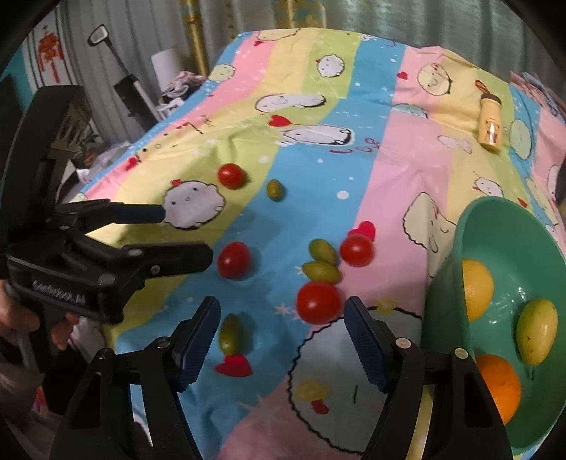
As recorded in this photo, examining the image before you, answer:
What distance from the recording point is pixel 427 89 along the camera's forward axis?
0.335 metres

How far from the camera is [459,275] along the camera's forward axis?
8.2cm

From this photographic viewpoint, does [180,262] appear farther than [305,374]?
No

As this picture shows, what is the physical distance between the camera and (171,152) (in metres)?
0.310

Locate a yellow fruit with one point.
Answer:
(476, 288)

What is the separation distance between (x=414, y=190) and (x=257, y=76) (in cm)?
56.6

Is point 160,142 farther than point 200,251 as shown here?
Yes

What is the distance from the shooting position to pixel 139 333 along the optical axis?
0.136 meters

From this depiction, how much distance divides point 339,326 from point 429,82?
1.876 ft

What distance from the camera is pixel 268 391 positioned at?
115mm

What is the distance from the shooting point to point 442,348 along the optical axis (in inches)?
3.29

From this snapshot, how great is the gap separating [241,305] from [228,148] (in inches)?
8.66

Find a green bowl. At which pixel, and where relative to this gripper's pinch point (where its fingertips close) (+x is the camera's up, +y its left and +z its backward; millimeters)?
(456, 248), offset (33, -96, 37)

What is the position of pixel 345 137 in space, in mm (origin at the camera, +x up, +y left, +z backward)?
(157, -97, -291)

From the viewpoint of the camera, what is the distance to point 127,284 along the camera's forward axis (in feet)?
0.225

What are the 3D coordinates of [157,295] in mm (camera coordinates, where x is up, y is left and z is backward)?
(-48, 113, -173)

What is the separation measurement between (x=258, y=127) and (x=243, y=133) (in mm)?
36

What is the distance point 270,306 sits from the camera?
16.8 centimetres

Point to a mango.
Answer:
(536, 331)

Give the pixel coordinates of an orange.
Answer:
(499, 386)

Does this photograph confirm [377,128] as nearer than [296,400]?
No
